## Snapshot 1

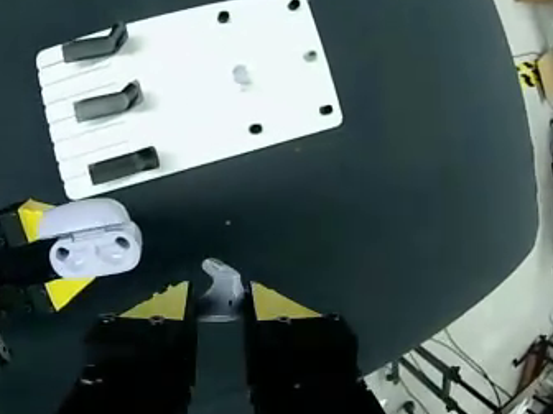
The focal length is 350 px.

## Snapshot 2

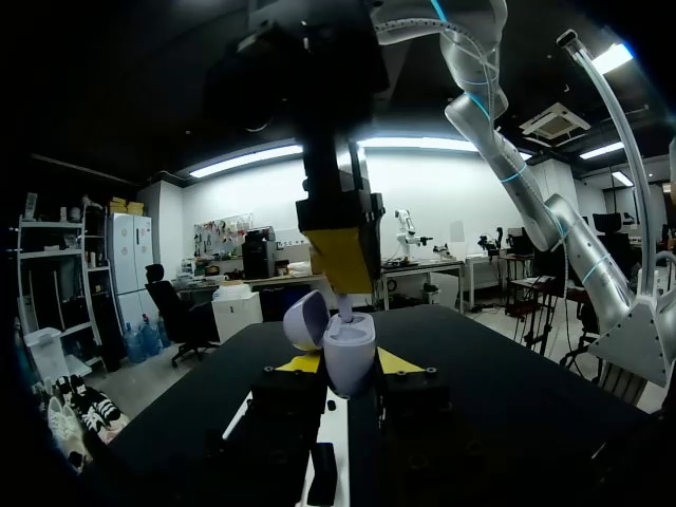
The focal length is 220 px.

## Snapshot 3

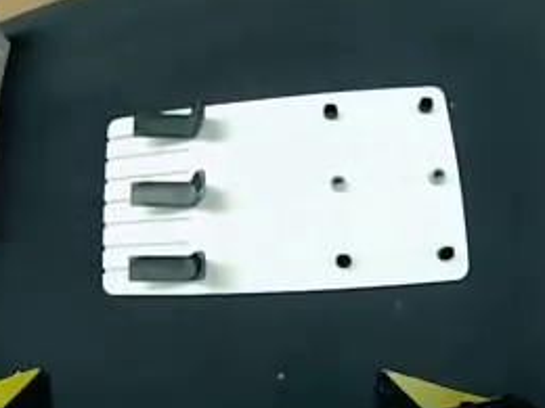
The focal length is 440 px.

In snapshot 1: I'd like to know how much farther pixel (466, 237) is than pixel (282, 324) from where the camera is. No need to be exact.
0.37 metres
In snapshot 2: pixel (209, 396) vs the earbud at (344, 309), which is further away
pixel (209, 396)
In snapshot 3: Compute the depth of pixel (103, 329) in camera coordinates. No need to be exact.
0.36 metres
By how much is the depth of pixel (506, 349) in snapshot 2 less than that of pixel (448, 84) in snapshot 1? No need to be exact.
0.08 metres
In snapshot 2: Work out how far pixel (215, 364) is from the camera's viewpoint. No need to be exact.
0.40 metres
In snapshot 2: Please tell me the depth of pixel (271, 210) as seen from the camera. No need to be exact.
3.10 metres
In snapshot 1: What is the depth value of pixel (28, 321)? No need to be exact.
0.31 metres
